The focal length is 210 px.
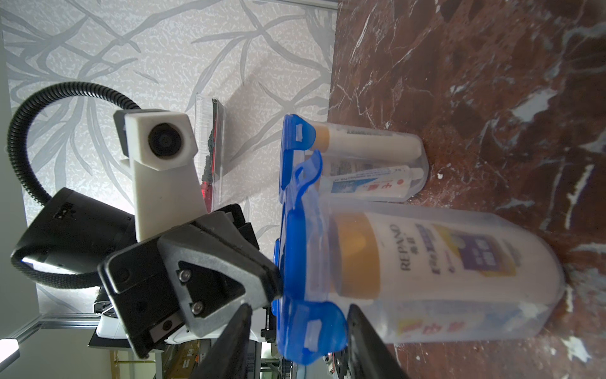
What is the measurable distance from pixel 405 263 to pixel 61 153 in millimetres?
964

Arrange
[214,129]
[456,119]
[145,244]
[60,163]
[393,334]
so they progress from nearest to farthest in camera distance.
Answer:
1. [393,334]
2. [145,244]
3. [456,119]
4. [214,129]
5. [60,163]

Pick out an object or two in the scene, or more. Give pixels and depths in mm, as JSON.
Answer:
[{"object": "clasp", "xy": [311, 331], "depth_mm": 95}]

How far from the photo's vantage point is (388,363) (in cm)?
6.3

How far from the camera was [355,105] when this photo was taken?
0.43 metres

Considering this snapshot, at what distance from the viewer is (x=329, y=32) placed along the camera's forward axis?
67.3 cm

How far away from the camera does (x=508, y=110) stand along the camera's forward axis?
0.14 meters

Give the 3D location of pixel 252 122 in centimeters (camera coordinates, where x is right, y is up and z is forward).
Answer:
(-14.5, 20.9, 70.0)

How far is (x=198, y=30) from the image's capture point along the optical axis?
2.090 feet

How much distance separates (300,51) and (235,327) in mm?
756

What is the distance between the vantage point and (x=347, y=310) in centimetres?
9.8

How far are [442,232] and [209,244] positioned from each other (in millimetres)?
132

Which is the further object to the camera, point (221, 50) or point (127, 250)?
point (221, 50)

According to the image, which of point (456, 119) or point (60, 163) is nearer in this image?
point (456, 119)

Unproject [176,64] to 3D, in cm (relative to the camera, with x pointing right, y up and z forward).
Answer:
(-36.4, 35.8, 64.7)

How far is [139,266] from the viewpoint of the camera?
0.13m

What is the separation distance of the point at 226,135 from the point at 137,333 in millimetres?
635

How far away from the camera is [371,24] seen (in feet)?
1.21
